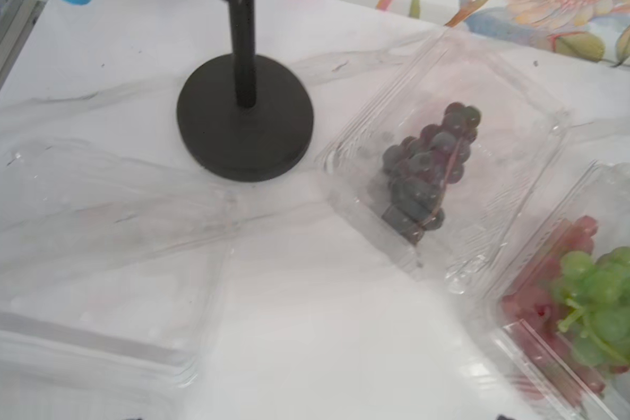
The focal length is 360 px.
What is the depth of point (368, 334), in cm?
26.0
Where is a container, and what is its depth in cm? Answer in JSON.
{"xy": [429, 187], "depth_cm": 23.7}
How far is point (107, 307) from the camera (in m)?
0.240
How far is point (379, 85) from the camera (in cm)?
33.7
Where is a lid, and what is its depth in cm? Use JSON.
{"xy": [83, 259], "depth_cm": 24.8}
